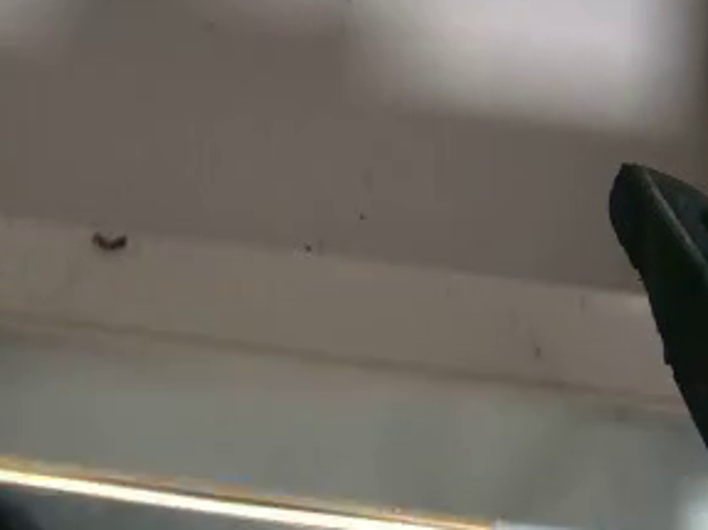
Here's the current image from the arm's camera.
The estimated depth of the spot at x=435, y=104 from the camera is 11.4 in.
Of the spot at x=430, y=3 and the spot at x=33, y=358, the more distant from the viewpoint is the spot at x=430, y=3.
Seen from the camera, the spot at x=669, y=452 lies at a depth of 5.0 in.
